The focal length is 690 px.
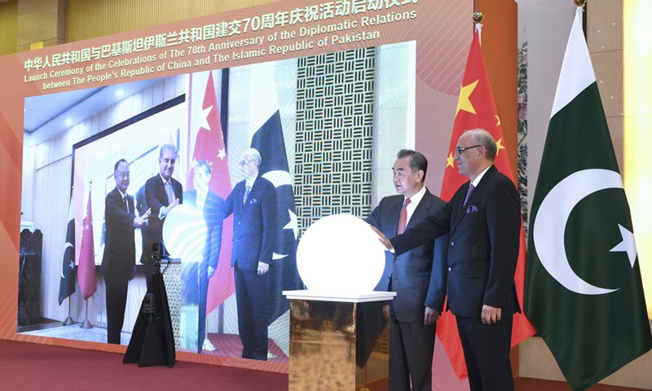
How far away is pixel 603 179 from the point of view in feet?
12.1

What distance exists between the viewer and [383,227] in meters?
3.81

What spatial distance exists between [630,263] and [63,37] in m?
8.08

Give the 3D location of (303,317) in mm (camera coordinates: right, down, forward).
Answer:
(-93, 506, 2881)

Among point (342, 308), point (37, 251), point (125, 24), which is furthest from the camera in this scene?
point (125, 24)

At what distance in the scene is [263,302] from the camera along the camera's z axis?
5613 mm

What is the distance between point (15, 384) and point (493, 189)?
361 cm

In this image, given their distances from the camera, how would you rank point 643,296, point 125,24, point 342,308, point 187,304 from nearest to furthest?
point 342,308 → point 643,296 → point 187,304 → point 125,24

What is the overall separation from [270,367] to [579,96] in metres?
3.18

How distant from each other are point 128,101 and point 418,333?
415 centimetres

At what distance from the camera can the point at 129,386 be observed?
4.77m

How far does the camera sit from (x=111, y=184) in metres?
6.60

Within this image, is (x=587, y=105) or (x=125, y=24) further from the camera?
(x=125, y=24)

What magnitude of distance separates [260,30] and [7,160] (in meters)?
3.35

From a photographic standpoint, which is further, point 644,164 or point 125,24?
point 125,24

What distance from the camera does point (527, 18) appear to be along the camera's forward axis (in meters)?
5.62

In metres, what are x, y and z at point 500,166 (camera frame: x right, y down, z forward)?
(1.11, -0.18, 4.40)

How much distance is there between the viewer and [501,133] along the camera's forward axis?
14.7 ft

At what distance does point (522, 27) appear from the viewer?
18.5ft

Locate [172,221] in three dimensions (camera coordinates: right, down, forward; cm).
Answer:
(-137, 23, 617)

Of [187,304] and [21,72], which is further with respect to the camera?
[21,72]

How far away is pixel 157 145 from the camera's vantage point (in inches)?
249

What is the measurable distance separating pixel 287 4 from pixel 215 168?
152 centimetres
